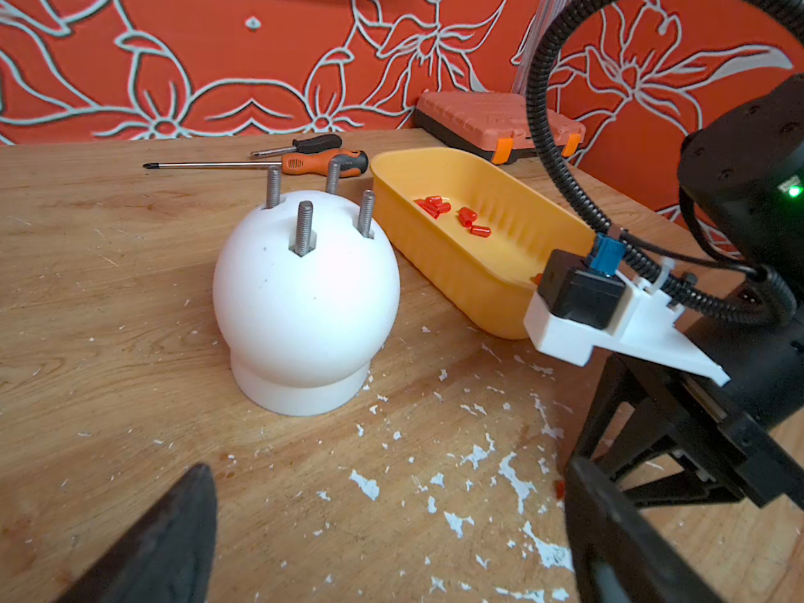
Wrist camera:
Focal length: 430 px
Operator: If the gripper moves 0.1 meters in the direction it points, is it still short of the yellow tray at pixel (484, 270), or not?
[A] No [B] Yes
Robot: [B] Yes
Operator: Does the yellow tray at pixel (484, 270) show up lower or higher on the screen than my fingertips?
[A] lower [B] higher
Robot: [B] higher
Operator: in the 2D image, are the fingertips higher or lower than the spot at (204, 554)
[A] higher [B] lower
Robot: [A] higher
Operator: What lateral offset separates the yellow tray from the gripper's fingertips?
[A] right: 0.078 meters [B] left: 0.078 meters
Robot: [A] right: 0.078 meters
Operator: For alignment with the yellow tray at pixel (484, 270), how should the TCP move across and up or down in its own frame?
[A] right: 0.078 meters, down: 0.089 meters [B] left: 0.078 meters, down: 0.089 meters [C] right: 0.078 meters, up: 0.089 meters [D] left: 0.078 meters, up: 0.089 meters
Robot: [A] right: 0.078 meters, down: 0.089 meters
